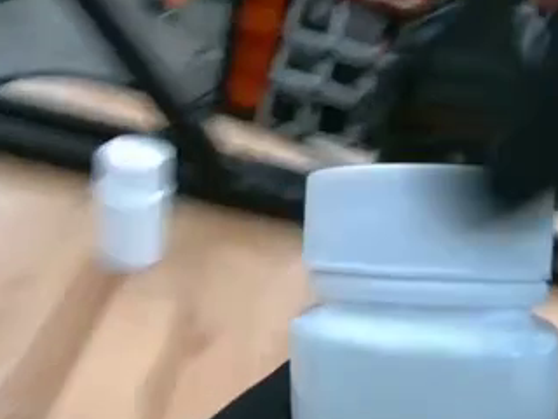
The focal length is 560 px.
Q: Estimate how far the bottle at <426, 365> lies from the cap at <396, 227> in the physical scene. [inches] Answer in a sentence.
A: In the real scene, the cap at <396, 227> and the bottle at <426, 365> are separated by 0.7 in, point to point.
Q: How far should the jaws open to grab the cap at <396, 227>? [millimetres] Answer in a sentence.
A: The width of the cap at <396, 227> is 15 mm.
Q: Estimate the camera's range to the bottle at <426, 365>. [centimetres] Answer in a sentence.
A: The z-distance from the camera to the bottle at <426, 365> is 7.0 cm.
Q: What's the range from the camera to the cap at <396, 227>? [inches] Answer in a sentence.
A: The estimated depth of the cap at <396, 227> from the camera is 2.9 in.
